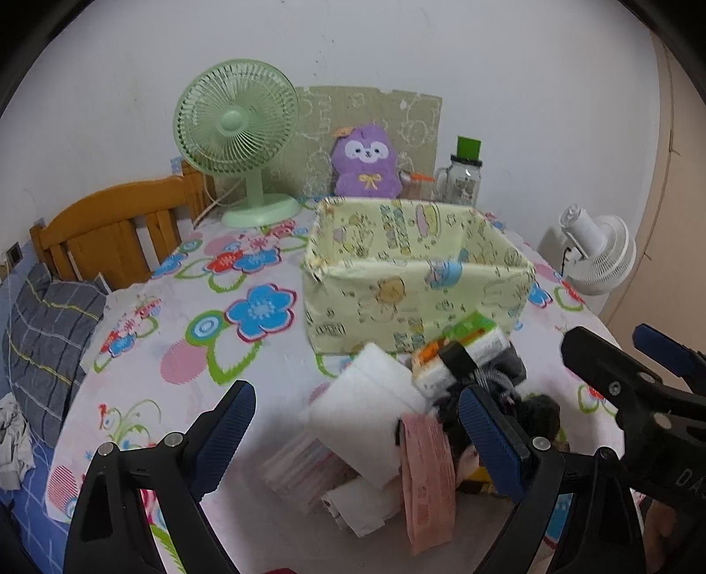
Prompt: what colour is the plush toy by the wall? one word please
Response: purple

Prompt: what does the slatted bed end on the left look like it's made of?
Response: wood

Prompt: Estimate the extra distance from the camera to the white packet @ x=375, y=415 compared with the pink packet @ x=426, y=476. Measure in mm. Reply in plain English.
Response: The white packet @ x=375, y=415 is farther by 24mm.

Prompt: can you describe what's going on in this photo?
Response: a gripper is reaching towards a pile of small items on a table with a flowery cover. behind the pile there's a fabric-lined bin with cartoon prints, plus a couple of fans, a plush toy and a jar or bottle near the wall. a wooden bed frame end and some bedding are off to the left.

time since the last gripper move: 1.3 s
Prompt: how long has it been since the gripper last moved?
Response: 1.3 seconds

